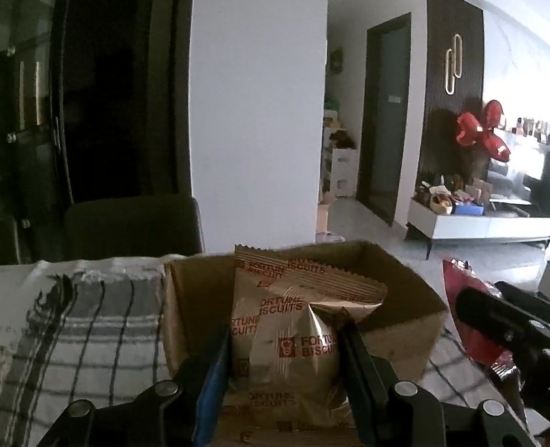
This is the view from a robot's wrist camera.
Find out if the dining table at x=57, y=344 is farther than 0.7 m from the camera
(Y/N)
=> N
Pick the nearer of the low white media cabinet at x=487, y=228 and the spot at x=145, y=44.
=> The spot at x=145, y=44 is nearer.
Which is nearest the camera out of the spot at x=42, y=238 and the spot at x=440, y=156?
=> The spot at x=42, y=238 is closest.
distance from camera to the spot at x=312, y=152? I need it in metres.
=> The spot at x=312, y=152 sits about 1.38 m away.
